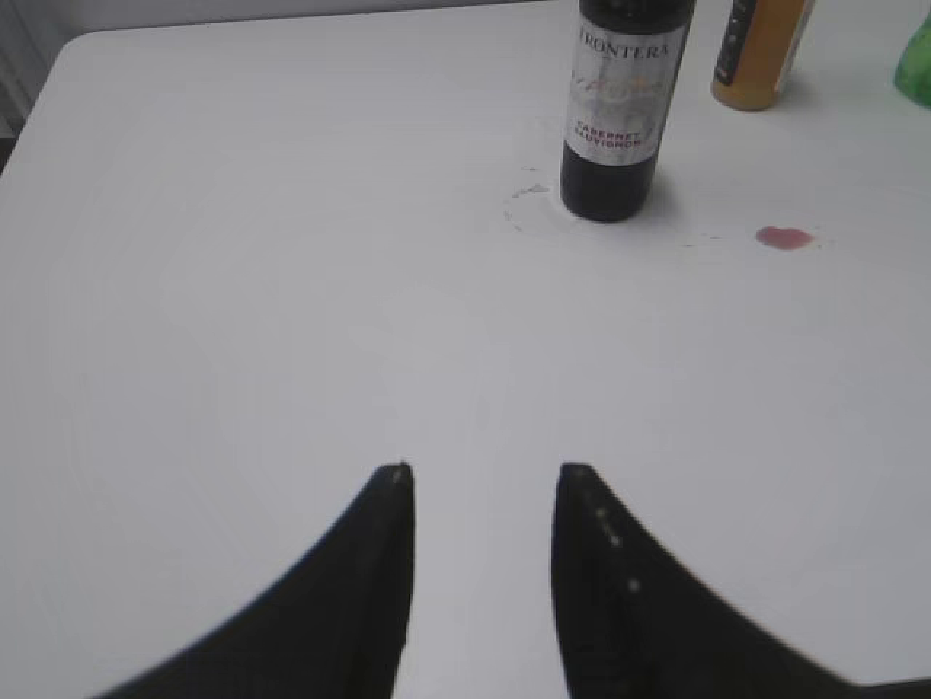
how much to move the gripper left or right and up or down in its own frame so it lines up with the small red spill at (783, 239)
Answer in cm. It's 19.0 centimeters to the right and 3.1 centimeters down in the gripper's frame.
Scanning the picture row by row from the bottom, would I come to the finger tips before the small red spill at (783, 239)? Yes.
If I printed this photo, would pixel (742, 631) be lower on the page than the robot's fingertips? Yes.
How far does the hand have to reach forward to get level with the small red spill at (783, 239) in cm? Estimated 33.7 centimeters.
